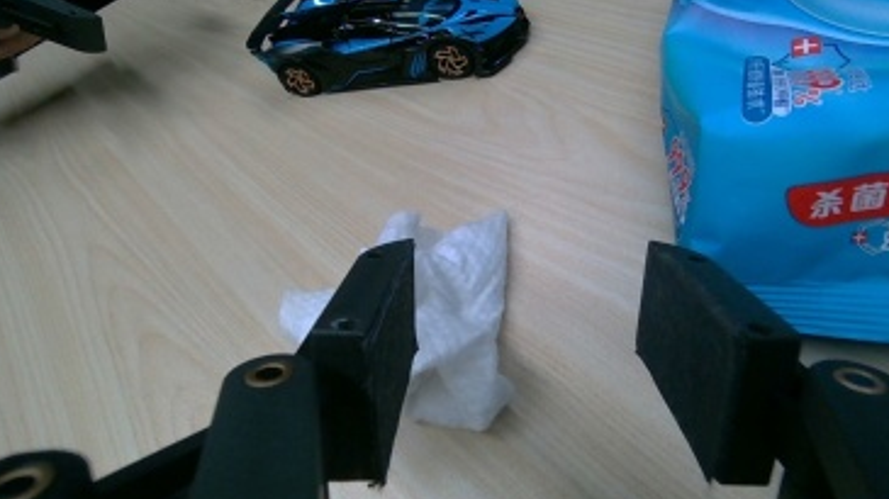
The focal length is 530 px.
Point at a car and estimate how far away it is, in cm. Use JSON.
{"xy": [439, 27], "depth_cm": 26.4}
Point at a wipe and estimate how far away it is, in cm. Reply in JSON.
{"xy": [831, 113], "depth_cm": 11.2}
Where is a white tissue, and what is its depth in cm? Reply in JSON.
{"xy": [456, 395], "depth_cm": 15.7}
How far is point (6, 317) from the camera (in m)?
0.24
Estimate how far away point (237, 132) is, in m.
0.30
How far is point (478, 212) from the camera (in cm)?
20.8
